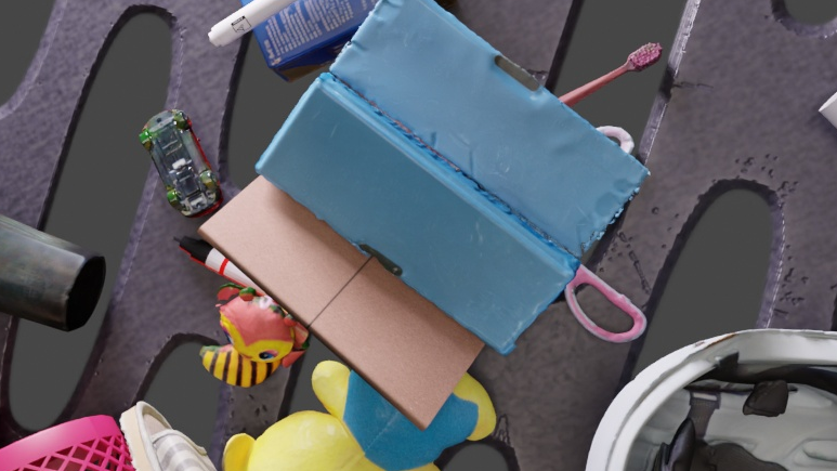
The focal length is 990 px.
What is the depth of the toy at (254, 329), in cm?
78.6
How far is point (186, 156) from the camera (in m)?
0.792
